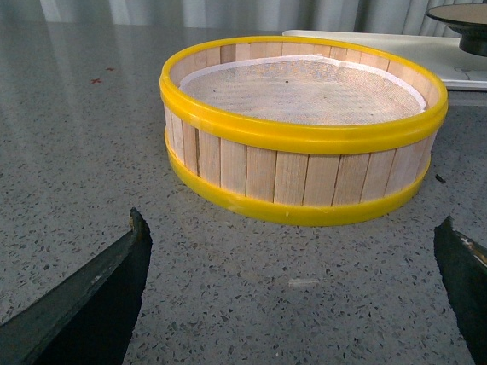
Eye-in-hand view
Prompt: Robot, is the yellow-rimmed wooden steamer basket located at (271, 170) under 0.21 meters from your finger tips?
Response: yep

